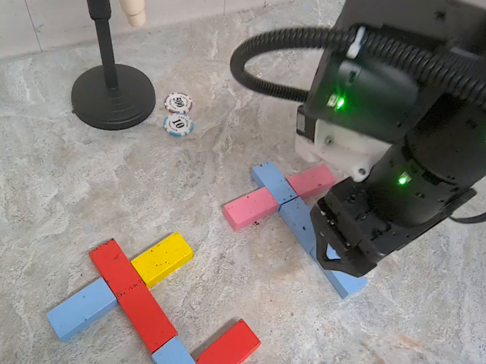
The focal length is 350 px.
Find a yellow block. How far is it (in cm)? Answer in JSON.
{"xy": [163, 258], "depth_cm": 37.4}
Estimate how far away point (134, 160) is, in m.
0.45
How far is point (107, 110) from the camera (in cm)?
47.3
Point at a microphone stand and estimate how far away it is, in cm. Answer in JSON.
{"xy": [113, 105], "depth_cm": 47.8}
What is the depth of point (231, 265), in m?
0.39
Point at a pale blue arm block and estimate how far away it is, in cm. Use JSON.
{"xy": [83, 311], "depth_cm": 33.6}
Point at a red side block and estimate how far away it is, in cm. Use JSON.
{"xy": [229, 351], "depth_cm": 33.3}
